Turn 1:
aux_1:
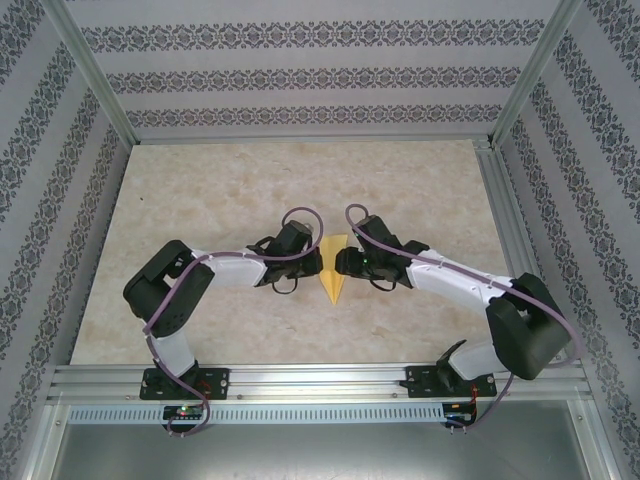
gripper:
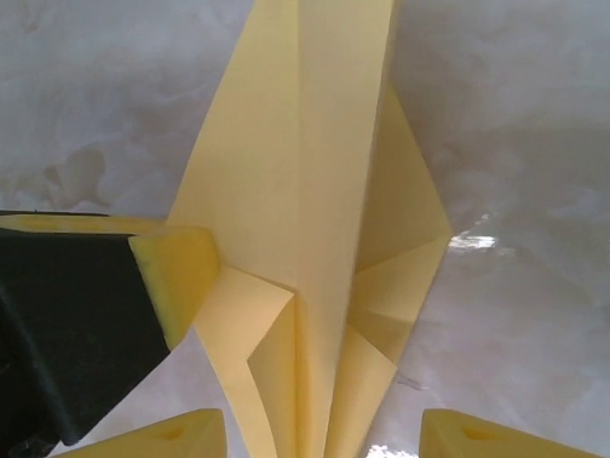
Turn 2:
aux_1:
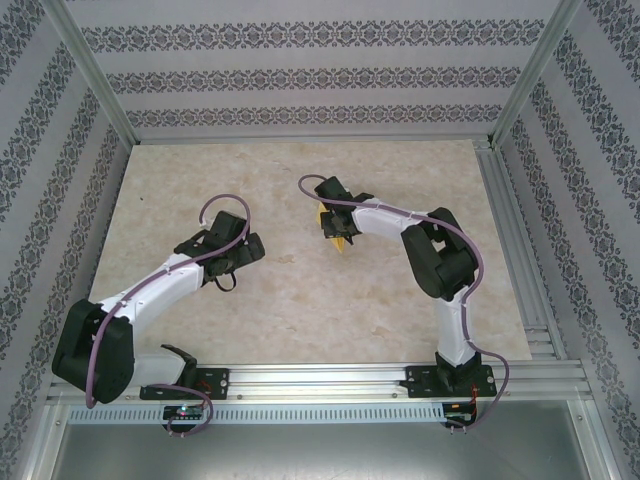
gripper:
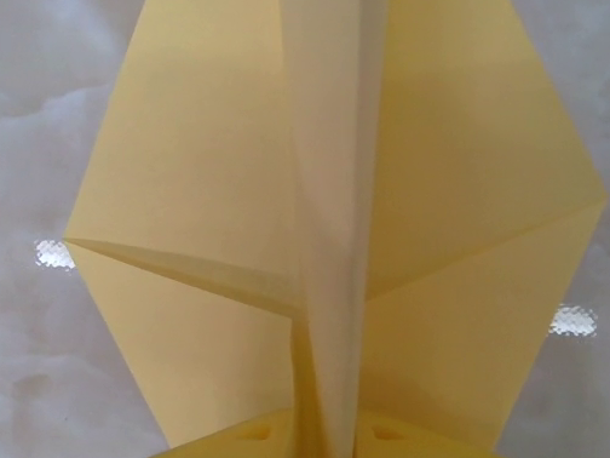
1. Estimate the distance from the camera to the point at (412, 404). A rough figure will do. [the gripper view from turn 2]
It's 10 cm away.
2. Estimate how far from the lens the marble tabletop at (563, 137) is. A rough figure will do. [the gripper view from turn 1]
About 13 cm from the camera.
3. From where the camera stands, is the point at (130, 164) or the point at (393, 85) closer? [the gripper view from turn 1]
The point at (393, 85), it seems.
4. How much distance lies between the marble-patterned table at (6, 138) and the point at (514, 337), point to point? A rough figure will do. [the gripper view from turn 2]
My estimate is 12 cm.
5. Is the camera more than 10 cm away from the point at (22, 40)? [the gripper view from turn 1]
Yes
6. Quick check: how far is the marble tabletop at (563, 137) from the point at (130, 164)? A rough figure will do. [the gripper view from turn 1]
Approximately 16 cm.
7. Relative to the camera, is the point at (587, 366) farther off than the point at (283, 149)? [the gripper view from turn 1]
No
